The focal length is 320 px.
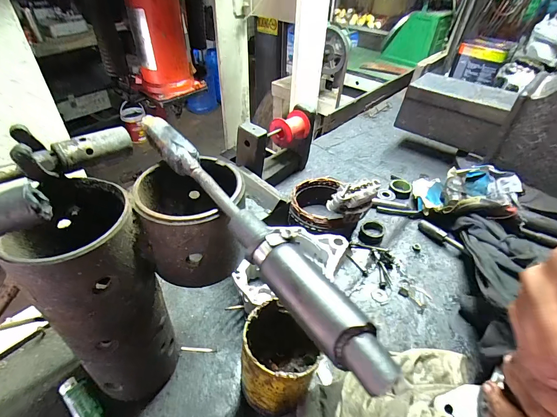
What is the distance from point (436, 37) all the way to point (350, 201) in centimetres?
115.6

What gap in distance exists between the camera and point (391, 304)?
0.444 meters

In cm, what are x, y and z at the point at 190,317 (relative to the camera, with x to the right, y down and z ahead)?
(-11.6, 14.3, 41.1)

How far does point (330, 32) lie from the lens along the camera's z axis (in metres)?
0.975

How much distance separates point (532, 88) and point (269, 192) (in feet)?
1.636

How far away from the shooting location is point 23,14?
1.955 meters

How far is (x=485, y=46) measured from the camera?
881 millimetres

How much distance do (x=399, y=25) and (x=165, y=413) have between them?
146.6 centimetres

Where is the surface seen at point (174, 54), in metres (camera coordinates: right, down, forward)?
(-0.212, -0.313, 0.634)

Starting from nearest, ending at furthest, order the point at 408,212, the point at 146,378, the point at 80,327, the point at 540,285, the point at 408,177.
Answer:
the point at 540,285 < the point at 80,327 < the point at 146,378 < the point at 408,212 < the point at 408,177

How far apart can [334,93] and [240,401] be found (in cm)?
106.5

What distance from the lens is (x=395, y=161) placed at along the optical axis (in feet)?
2.399

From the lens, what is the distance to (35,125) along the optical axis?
416 millimetres

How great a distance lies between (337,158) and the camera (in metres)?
0.726

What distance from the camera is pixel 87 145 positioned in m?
0.243

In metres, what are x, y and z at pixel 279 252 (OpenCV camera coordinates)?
(0.000, 0.026, 0.185)

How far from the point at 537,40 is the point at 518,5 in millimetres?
231

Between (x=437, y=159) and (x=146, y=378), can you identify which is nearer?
(x=146, y=378)

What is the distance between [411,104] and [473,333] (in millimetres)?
465

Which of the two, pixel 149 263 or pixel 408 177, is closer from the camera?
pixel 149 263

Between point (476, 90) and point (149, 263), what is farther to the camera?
point (476, 90)

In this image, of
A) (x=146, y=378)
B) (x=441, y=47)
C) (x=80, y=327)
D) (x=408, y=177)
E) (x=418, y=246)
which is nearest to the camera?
(x=80, y=327)

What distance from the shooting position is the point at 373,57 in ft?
4.701
